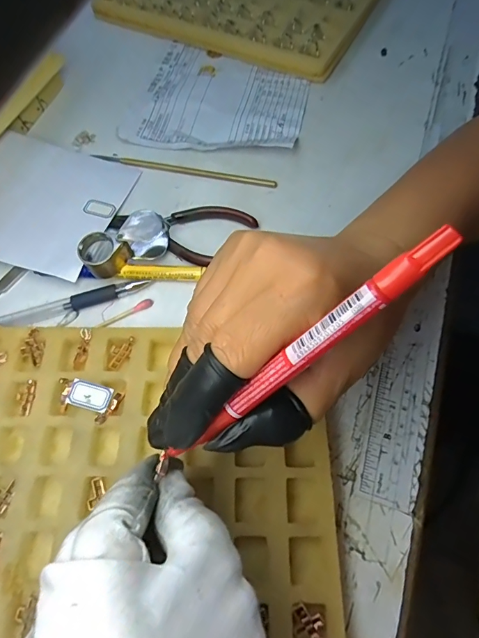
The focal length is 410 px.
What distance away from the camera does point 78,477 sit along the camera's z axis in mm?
216

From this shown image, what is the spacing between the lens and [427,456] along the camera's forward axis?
0.232m

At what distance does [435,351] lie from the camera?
0.251 m

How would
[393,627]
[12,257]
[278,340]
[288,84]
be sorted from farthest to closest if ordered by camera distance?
[288,84] → [12,257] → [393,627] → [278,340]

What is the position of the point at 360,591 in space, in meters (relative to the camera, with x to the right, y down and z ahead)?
(0.057, 0.128, 0.209)

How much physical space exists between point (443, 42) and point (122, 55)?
30.1 centimetres

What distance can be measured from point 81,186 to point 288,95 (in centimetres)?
19.2

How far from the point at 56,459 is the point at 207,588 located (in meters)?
0.128

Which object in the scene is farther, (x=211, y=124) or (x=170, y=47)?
(x=170, y=47)

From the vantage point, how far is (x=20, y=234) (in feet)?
0.920

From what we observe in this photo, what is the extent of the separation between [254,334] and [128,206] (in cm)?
20.4

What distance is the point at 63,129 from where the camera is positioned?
1.109 ft

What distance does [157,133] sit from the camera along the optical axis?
0.328 m

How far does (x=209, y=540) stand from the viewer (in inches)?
5.97

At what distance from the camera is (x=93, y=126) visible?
1.111 ft

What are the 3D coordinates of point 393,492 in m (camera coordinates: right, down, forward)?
(0.080, 0.089, 0.225)

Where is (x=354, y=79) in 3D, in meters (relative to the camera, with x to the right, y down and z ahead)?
(0.099, -0.208, 0.339)

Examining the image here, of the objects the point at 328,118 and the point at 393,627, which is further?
the point at 328,118

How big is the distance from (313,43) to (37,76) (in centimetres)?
23.5

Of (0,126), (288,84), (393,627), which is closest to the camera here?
(393,627)

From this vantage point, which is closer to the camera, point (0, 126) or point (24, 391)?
point (24, 391)

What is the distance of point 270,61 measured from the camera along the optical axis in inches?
13.74

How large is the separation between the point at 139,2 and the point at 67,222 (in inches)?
10.23
